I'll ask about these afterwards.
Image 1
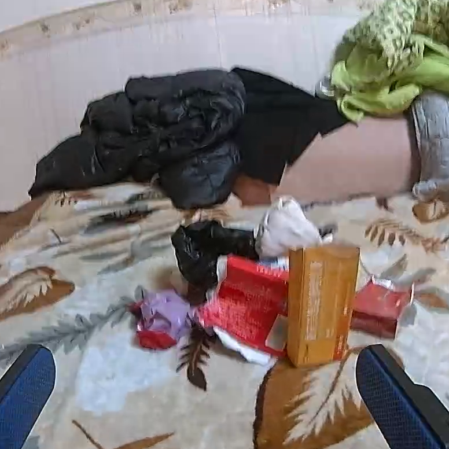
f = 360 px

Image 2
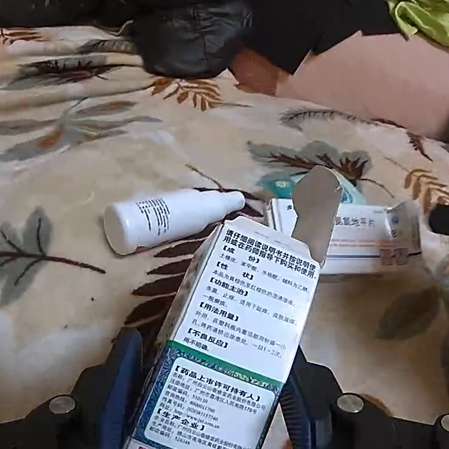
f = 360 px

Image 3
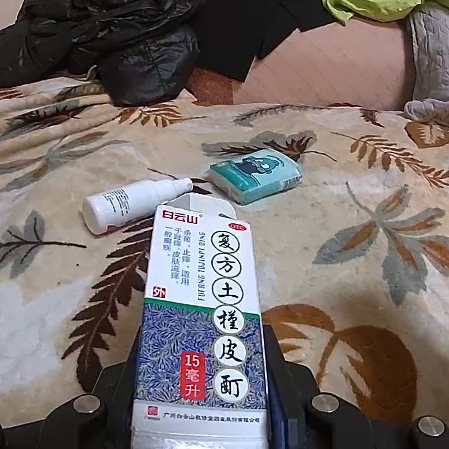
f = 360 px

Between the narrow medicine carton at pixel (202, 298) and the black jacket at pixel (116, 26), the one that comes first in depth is the narrow medicine carton.
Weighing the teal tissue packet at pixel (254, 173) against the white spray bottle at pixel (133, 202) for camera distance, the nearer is the white spray bottle.
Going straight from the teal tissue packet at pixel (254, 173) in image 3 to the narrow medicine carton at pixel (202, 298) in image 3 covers 22.6 cm.
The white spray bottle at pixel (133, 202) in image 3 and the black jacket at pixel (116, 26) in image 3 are 41.4 cm apart.
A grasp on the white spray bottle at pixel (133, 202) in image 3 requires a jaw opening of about 2.9 cm.
